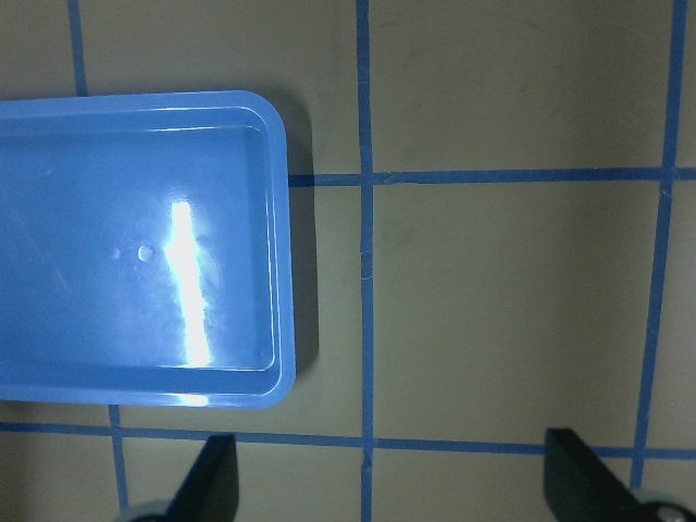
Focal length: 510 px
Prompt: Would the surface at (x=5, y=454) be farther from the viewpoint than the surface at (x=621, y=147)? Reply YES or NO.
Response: YES.

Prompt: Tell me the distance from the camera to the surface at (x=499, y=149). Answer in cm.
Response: About 40.8 centimeters.

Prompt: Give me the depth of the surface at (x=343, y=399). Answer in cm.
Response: About 46.1 centimeters.

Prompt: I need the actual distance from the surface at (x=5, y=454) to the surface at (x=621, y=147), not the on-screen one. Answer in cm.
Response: About 64.3 centimeters.

